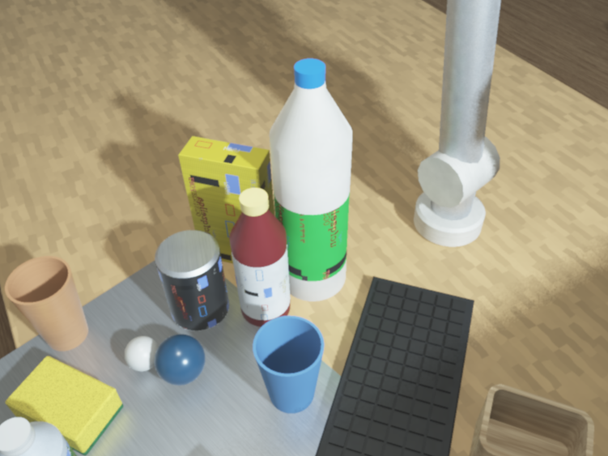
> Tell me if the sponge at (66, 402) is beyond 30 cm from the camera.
yes
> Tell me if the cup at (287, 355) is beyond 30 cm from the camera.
yes
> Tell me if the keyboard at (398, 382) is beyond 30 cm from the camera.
yes
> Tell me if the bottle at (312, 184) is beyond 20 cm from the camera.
yes
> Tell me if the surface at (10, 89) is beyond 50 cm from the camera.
yes
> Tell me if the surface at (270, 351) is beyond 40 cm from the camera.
yes
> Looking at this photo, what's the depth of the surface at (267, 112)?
105.3 cm
